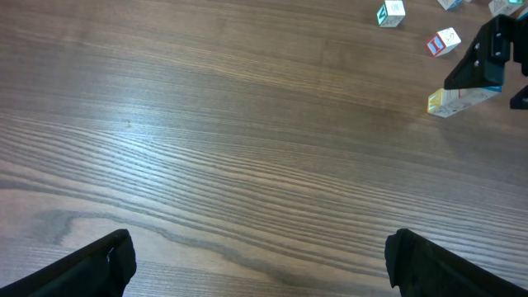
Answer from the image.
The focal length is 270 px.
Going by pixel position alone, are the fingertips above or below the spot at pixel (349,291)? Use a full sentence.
In the photo, the fingertips are above the spot at pixel (349,291).
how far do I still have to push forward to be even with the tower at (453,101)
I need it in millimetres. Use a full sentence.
Looking down the gripper's axis, the fingertips are behind the tower at (453,101) by 297 millimetres.
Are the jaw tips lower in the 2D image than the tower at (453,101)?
Yes.
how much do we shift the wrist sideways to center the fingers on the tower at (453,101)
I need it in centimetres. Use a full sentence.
With respect to the gripper tips, the lateral displacement of the tower at (453,101) is 26.8 centimetres right.
